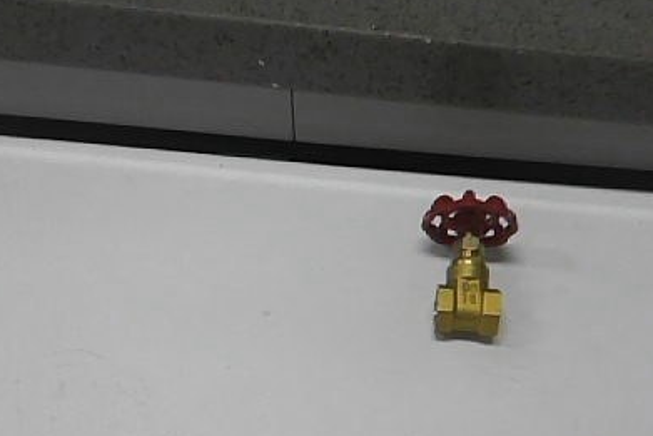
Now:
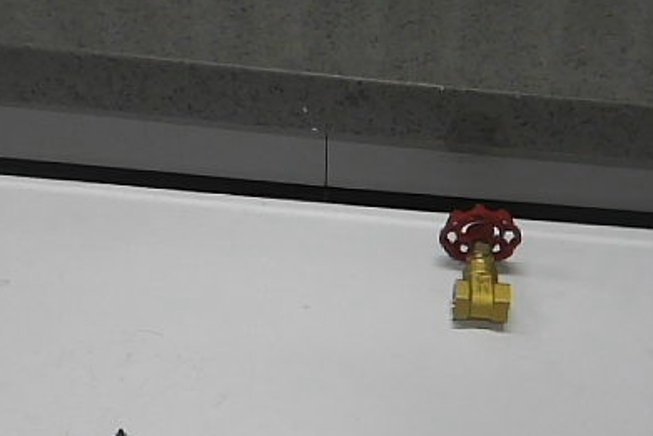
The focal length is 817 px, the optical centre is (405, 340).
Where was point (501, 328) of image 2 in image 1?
[490, 341]
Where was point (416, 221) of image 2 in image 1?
[399, 188]
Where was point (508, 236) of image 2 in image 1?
[503, 222]
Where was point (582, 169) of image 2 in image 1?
[595, 130]
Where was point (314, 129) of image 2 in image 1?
[275, 85]
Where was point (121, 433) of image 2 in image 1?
out of view
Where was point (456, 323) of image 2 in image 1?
[439, 335]
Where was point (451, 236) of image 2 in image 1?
[437, 220]
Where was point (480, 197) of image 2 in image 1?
[474, 157]
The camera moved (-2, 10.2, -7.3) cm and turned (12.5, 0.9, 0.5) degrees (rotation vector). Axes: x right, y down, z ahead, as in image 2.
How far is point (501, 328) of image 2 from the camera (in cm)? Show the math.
Same point in image 1: (490, 341)
Lens distortion: small
With the camera's turn undone = (490, 341) rotated by (-12.5, -0.9, -0.5) degrees = (480, 521)
Disparity in y = 521 - 328 = 193 px
Pixels from centre = 521 - 340 = 181 px
Depth = (focal length · move down - pixels from centre · move ahead) / disparity = (817 · 10.2 - 181 · (-7.3)) / 193 = (8333.4 - (-1321.3)) / 193 = 9654.7 / 193 = 50.0 cm
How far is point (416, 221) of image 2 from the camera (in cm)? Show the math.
Same point in image 1: (399, 188)
Lens distortion: small
With the camera's turn undone = (399, 188) rotated by (-12.5, -0.9, -0.5) degrees = (386, 368)
Disparity in y = 368 - 221 = 147 px
Pixels from centre = 368 - 340 = 28 px
Depth = (focal length · move down - pixels from centre · move ahead) / disparity = (817 · 10.2 - 28 · (-7.3)) / 147 = (8333.4 - (-204.4)) / 147 = 8537.8 / 147 = 58.1 cm
